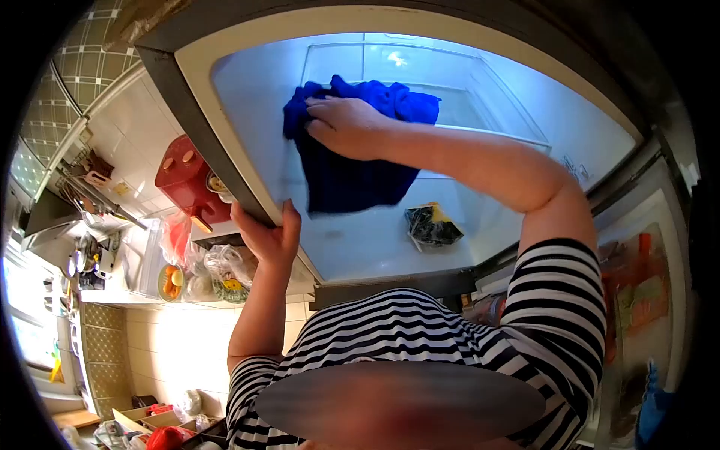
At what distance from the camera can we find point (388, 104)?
28.3 centimetres

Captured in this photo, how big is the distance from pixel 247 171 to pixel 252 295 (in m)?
0.220

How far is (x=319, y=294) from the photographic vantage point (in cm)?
65.6

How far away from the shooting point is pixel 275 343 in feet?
1.101

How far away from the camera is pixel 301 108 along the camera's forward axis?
0.242m

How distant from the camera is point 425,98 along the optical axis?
0.306 m

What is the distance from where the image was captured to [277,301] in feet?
1.055

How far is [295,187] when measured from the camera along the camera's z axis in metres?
0.264

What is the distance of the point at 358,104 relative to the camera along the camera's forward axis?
0.229 m

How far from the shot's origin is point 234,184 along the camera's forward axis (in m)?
0.194

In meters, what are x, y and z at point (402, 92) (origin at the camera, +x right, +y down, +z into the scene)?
(0.071, -0.221, 0.292)

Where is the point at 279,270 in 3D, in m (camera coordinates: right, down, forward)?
(-0.104, 0.044, 0.298)

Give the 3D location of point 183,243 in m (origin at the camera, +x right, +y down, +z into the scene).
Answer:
(-0.834, 0.025, 0.883)
